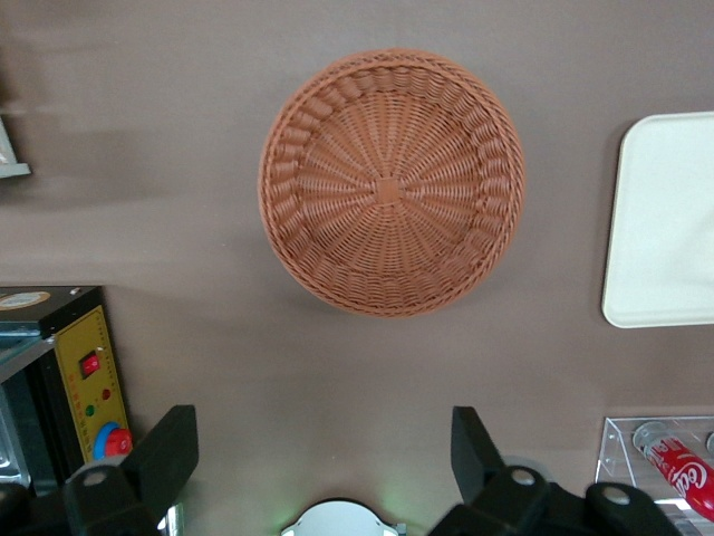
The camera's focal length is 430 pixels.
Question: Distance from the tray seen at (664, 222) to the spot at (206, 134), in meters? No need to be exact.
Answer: 0.57 meters

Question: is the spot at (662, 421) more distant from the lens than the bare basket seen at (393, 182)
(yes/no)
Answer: Yes

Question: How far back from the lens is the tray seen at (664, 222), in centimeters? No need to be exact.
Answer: 54 centimeters

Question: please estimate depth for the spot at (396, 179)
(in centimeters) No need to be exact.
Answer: 52 centimeters

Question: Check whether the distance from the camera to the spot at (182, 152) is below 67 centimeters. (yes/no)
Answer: Yes

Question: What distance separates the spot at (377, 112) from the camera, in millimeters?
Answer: 493 millimeters

